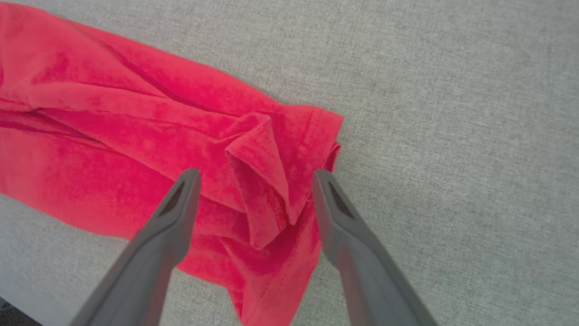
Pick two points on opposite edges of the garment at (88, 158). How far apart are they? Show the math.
Actual size ≈ 12.9 cm
Opposite edges: (65, 222), (132, 40)
Size in the image = √((132 − 65)² + (222 − 40)²) = 194 px
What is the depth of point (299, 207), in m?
0.144
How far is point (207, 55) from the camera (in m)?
0.200
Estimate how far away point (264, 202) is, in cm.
13.4
